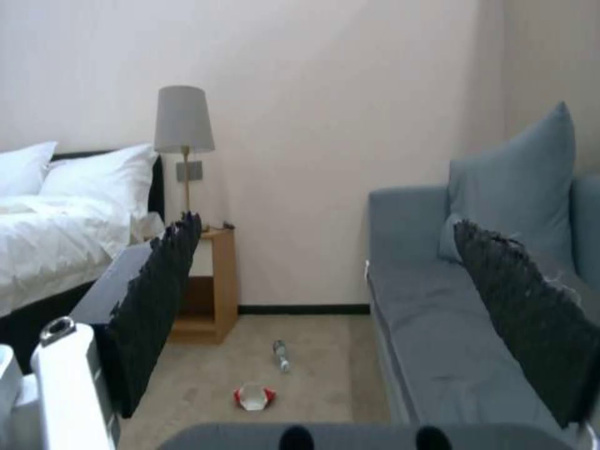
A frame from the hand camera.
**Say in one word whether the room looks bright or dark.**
Bright

**Roughly how far is the spot at (227, 299) from the spot at (139, 42) in the actual scene?**
1.35m

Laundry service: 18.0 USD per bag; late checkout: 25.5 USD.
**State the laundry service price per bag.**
18.0 USD per bag

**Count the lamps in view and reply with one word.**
One

**Please determine how far apart the spot at (242, 113) and the red-and-white packet at (253, 396) are.**
1.28m

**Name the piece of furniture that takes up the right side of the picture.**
It is a grey-blue sofa.

